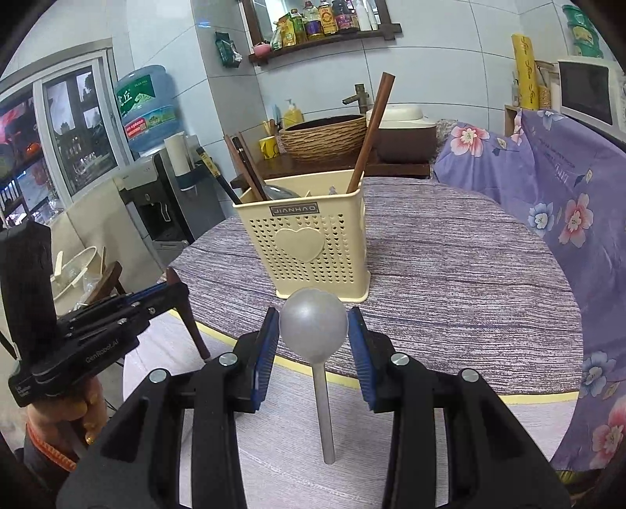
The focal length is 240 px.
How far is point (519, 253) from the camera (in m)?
0.29
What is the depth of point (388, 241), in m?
0.40
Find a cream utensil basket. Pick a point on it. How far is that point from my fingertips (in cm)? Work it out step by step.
Where the fingertips would meet: at (315, 319), depth ≈ 12.9 cm
Cream utensil basket: at (309, 241), depth ≈ 26.4 cm
Ahead = object depth - fingertip depth = 26.4 - 12.9 = 13.5 cm
Right of the fingertips ≈ -0.5 cm
Down from the fingertips ≈ -4.9 cm
Total distance = √(ahead² + right² + down²) = √(13.5² + (-0.5)² + (-4.9)²) = 14.4 cm
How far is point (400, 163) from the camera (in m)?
0.72
